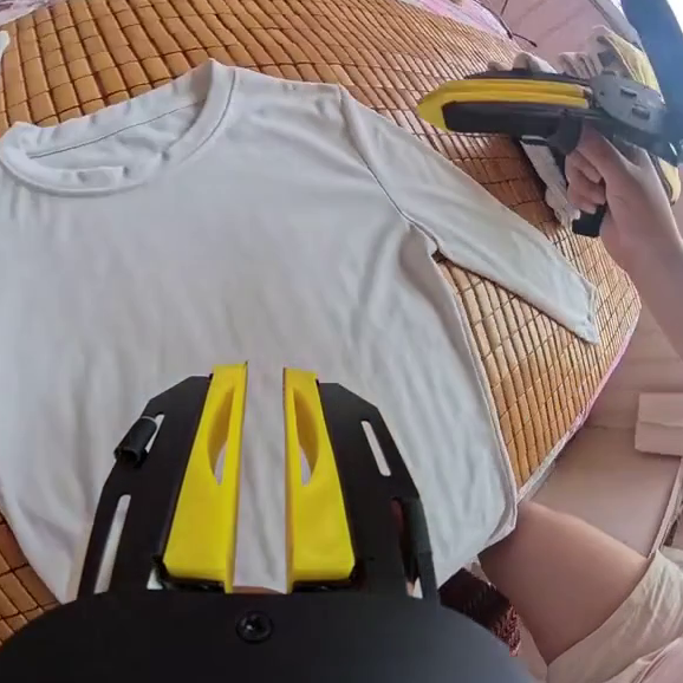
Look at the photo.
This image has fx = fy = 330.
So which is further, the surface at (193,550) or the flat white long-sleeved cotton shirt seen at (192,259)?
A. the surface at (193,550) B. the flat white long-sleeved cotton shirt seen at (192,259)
B

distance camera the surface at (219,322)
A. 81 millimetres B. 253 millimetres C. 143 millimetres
B

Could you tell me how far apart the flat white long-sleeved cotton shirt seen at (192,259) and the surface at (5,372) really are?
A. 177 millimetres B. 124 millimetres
A

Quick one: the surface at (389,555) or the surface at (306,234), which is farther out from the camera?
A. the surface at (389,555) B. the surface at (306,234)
B

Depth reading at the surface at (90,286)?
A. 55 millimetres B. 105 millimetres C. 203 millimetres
C

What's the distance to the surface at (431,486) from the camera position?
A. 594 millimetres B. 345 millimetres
B

